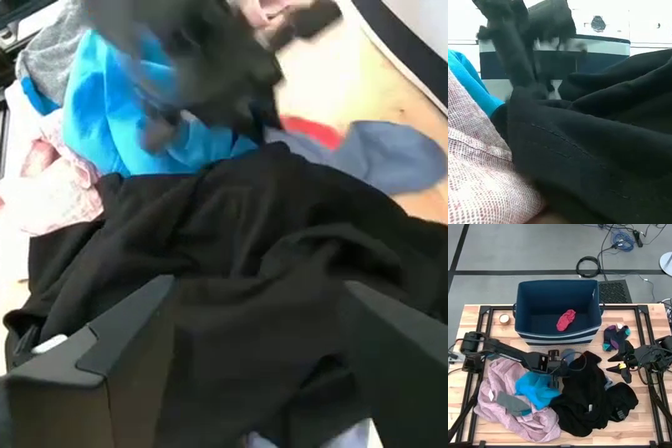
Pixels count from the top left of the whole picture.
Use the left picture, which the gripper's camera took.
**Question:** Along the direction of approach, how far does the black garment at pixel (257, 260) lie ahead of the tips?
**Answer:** 13.6 centimeters

